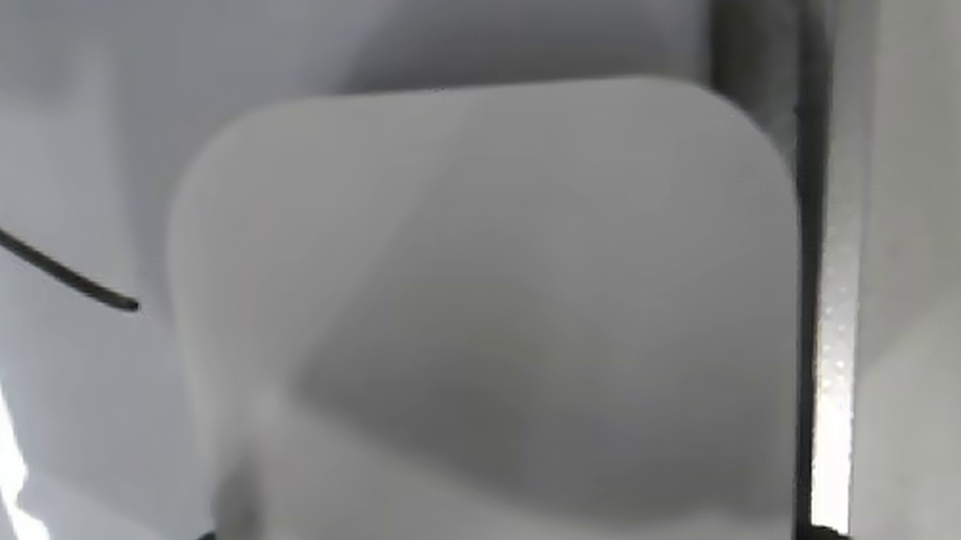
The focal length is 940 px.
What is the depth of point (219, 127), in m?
0.11
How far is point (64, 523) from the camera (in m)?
0.14
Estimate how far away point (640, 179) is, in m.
0.09
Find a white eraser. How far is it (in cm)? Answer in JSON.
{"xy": [498, 349], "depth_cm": 9.1}
